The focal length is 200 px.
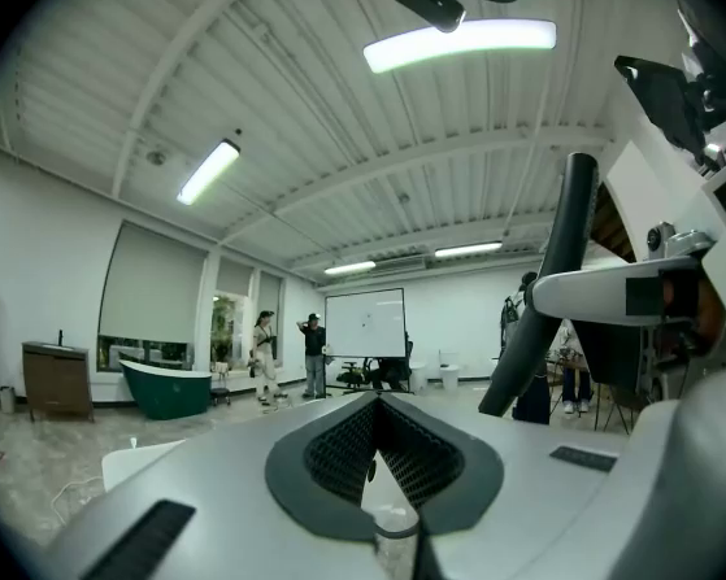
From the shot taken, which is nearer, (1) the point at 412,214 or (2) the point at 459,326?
(1) the point at 412,214

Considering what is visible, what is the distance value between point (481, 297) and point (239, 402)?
504.6 centimetres

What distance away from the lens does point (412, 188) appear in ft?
7.614

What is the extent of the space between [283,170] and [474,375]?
482.1 cm

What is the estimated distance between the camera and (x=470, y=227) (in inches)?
112.78

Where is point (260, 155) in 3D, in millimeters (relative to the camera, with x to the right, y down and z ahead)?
(-1090, -1427, 1728)

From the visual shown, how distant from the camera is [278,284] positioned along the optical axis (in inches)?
176.90

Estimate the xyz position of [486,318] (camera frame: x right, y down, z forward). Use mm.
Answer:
(2637, 600, 3710)

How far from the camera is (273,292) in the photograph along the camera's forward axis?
14.227ft

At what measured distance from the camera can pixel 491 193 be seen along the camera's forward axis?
7.386ft

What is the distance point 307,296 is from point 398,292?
3.301 metres

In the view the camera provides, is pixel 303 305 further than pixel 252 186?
Yes

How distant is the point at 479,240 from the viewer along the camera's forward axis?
3449 mm

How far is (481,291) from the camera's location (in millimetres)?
3867

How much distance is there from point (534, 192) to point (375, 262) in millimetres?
3125

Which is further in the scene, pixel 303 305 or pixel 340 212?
pixel 303 305

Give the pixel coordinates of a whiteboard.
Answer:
(363, 322)

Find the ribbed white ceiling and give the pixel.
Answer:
(283, 112)

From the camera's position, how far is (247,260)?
3.738 m
